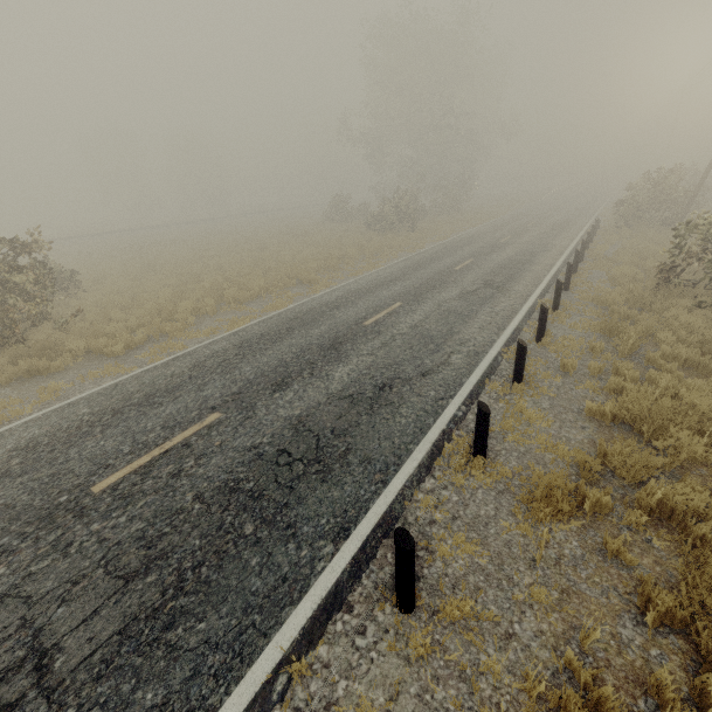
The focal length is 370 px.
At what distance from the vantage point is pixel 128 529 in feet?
15.6

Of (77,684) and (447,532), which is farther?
(447,532)

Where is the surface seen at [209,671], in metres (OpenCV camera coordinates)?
(-1.32, 2.84, 3.41)

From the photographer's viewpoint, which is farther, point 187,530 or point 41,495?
point 41,495

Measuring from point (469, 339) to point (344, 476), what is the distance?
5614 mm

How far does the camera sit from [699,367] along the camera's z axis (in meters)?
8.22

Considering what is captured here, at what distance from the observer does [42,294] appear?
41.0 ft

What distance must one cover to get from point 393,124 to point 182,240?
75.1 ft

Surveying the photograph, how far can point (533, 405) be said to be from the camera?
7206 mm

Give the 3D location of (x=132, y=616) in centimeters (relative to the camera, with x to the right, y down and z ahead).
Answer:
(-227, 265, 383)

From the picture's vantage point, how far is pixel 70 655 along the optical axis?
3535 mm

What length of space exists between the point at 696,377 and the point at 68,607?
36.7 ft

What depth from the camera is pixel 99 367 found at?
32.6ft

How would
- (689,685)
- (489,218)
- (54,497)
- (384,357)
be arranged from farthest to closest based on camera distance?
(489,218) → (384,357) → (54,497) → (689,685)

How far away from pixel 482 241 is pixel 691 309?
12814 millimetres

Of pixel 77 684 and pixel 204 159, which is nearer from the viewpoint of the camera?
pixel 77 684

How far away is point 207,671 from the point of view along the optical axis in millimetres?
3414

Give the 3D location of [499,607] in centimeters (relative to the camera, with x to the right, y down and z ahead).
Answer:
(149, 260, 395)

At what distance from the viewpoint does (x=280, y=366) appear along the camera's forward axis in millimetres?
8697

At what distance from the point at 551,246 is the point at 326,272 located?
12.2 meters

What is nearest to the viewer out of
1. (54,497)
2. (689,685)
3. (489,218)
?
(689,685)

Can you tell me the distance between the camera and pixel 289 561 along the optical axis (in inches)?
171
